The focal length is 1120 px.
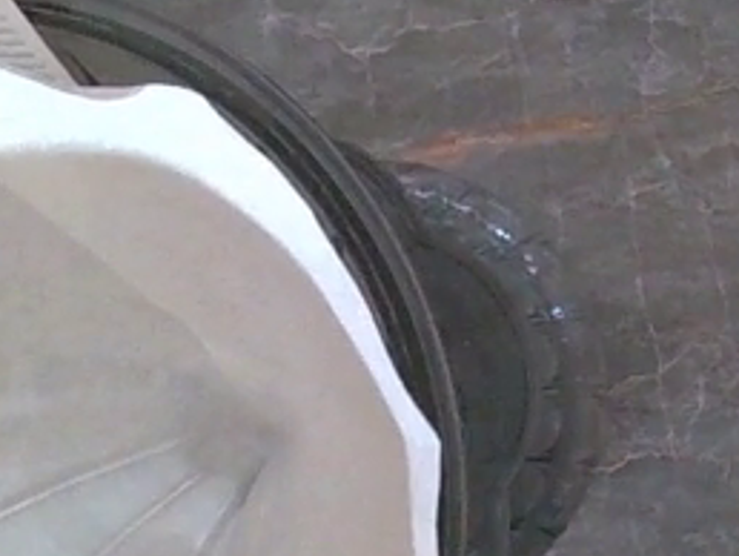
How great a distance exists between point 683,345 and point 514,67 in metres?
0.080

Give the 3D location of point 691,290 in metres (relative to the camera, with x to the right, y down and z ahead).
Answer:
(0.078, 0.003, 0.266)

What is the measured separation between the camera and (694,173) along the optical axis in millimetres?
267

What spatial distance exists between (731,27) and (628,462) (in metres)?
0.108

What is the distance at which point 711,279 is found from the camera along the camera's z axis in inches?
10.43

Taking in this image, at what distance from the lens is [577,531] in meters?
0.272

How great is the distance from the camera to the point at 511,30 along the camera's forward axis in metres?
0.281

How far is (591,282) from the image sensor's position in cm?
27.3

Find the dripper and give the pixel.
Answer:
(10,405)

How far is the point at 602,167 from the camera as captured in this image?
0.274m

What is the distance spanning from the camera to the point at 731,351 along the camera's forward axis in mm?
263

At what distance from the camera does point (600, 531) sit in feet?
0.885

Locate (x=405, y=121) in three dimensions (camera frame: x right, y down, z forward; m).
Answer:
(0.010, -0.039, 0.288)
